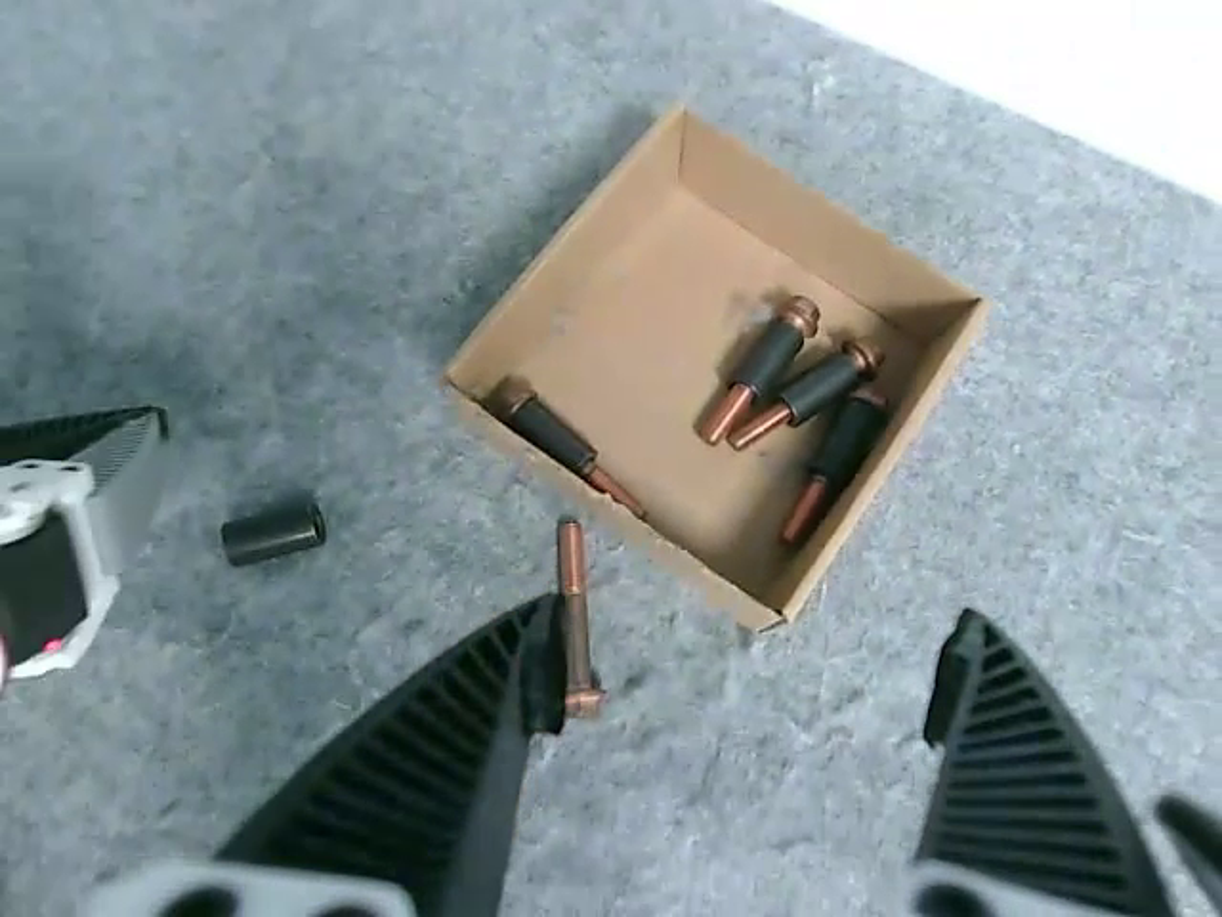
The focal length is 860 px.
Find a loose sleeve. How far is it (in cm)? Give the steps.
Position in the image: (273, 533)
Opposite edges: (267, 509), (280, 557)
Span in the image = √((280 - 267)² + (557 - 509)²) = 50 px
Real span ≈ 1.9 cm
Depth = focal length · real span / span in the image = 860 · 1.9 / 50 = 32.7 cm
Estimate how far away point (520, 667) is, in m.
0.113
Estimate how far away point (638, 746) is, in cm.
33.2
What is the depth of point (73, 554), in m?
0.213
